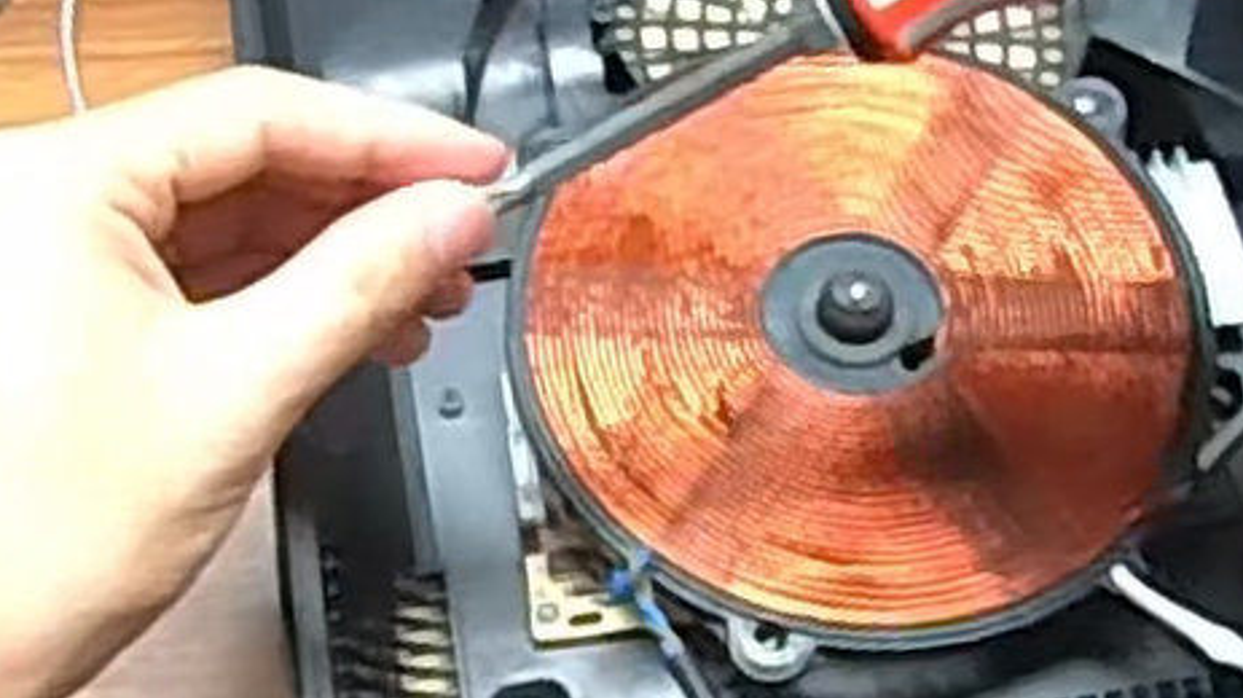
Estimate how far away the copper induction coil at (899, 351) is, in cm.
43.0
